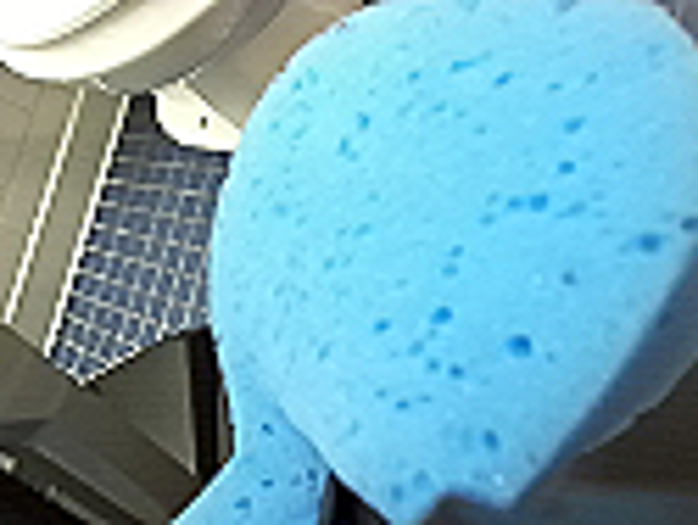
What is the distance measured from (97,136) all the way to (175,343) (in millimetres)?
675

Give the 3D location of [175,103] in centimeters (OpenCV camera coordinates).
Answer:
(-33.4, -30.8, 91.4)

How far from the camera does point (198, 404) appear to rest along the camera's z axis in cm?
50.0

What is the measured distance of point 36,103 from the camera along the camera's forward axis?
870 millimetres

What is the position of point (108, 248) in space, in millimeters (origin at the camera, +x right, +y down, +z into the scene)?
(-488, -29, 948)

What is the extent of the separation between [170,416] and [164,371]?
0.050m

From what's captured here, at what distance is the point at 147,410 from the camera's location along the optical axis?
515mm

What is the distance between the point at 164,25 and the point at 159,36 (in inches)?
0.50

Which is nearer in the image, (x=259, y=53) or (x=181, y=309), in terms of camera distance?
(x=259, y=53)

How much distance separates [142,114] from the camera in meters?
0.997

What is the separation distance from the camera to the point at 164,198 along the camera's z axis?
913mm

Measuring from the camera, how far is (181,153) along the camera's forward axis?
3.028ft

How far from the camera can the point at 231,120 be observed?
28.26 inches

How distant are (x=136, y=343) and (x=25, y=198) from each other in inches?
13.89

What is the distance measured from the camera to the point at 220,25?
0.467 meters

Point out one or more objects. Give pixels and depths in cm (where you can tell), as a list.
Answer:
- toilet [53,30]: 42.3 cm
- bright blue sponge [471,254]

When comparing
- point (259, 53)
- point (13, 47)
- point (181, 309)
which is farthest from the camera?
point (181, 309)

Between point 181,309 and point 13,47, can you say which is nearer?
point 13,47
